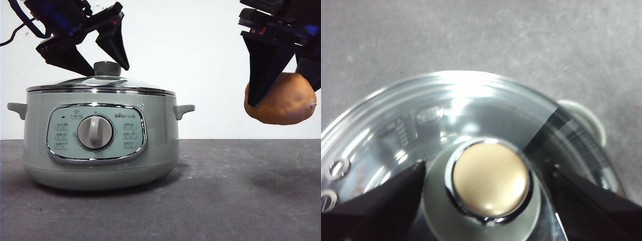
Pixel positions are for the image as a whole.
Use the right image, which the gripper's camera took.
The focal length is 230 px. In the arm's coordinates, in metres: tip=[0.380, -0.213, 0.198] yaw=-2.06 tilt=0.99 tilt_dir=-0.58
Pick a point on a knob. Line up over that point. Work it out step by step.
Knob: at (491, 182)
Spot straight below the gripper: (484, 166)
Gap right in the picture ≈ 0.001 m
Gap up in the picture ≈ -0.014 m
Picture right, in the arm's axes = (cos(yaw), sin(yaw)) = (cos(-2.06), sin(-2.06)) = (-0.470, -0.883)
Picture up, in the arm's axes = (-sin(yaw), cos(yaw)) = (0.883, -0.470)
Move = gap right × picture right + gap up × picture up = 0.001 × (-0.470, -0.883) + (-0.014) × (0.883, -0.470) = (-0.013, 0.006) m
New position = tip + move = (0.380, -0.213) + (-0.013, 0.006) = (0.367, -0.207) m
Distance to move = √((-0.013)² + 0.006²) = 0.014 m
Already lined up (within 0.02 m)? 0.014 < 0.02, so yes
